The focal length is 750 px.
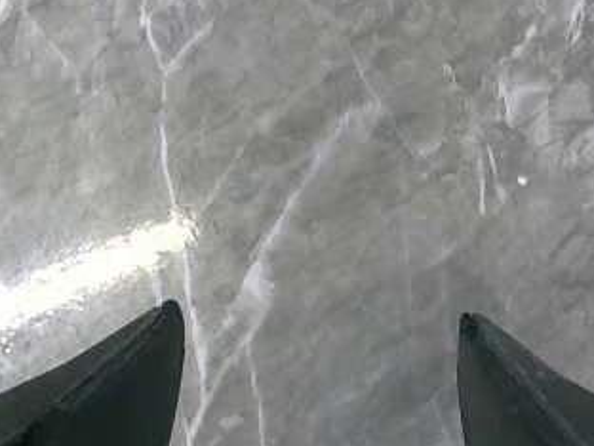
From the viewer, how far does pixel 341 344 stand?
0.305 metres

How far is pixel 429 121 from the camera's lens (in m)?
0.315

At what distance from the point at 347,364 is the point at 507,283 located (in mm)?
76

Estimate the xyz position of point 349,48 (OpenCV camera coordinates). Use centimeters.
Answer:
(2.2, -7.3, 31.5)

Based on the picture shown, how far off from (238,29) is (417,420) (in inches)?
7.00

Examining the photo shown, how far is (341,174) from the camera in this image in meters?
0.311

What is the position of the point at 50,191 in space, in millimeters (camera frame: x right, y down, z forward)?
(-97, -12, 303)

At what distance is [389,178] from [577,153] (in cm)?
8.4

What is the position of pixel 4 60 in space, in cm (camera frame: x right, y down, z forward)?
(-11.6, -6.5, 30.7)

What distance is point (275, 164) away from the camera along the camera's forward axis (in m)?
0.309

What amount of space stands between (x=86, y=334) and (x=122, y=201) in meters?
0.055

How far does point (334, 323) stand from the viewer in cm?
30.5

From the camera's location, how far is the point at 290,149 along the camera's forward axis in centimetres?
31.0

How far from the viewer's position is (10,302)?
0.980ft

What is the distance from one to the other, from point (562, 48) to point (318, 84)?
10.9 cm

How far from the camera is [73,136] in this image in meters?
0.306

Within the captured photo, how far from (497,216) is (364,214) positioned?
0.057 metres

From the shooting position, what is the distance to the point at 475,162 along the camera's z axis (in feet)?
1.031
